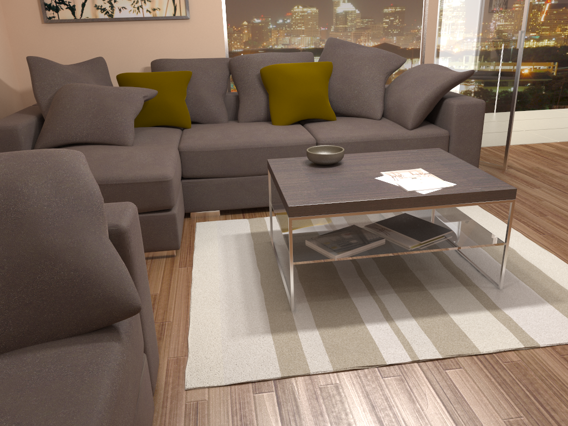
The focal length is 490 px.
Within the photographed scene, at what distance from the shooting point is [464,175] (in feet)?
8.48

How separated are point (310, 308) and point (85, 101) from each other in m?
2.19

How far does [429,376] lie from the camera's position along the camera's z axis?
1.96 metres

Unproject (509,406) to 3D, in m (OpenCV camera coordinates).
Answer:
(0.82, 0.71, 1.79)

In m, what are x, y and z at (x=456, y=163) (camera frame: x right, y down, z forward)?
(0.98, -0.28, 2.80)

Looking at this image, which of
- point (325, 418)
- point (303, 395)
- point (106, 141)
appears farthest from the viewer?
point (106, 141)

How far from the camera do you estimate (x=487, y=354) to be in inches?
81.7

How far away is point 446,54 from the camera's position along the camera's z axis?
15.9 ft

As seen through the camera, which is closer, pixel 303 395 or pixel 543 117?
pixel 303 395

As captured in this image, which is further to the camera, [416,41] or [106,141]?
[416,41]

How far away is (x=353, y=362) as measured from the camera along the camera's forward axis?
204 cm

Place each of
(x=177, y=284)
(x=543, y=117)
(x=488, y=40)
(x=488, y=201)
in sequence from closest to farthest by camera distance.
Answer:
(x=488, y=201) → (x=177, y=284) → (x=488, y=40) → (x=543, y=117)

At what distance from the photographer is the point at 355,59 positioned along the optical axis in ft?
13.5

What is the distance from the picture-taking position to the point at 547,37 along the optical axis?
8321mm

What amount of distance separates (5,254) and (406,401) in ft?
4.71

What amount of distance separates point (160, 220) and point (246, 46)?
243cm

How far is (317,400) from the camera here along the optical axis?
1854 millimetres

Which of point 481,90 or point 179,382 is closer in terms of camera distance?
point 179,382

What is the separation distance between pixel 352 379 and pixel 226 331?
633 millimetres

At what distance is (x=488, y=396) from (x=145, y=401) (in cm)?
125

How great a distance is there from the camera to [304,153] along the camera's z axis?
359 cm

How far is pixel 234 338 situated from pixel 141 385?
717mm

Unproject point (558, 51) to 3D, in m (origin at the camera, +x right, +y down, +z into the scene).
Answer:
(4.67, -2.75, 8.36)
